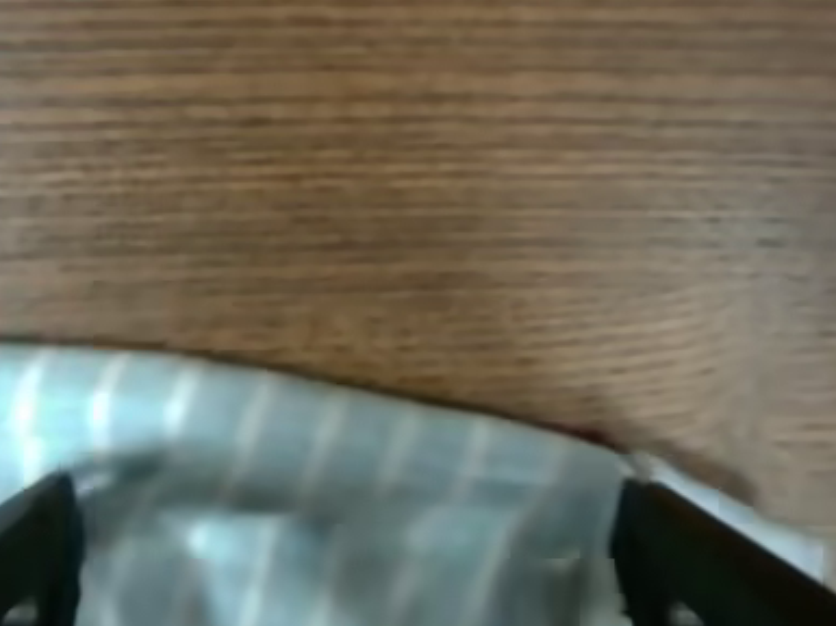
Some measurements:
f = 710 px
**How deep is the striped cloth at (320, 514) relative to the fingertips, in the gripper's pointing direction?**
0.6 cm

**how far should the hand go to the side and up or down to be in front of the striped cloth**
left by 0.6 cm and down by 0.7 cm

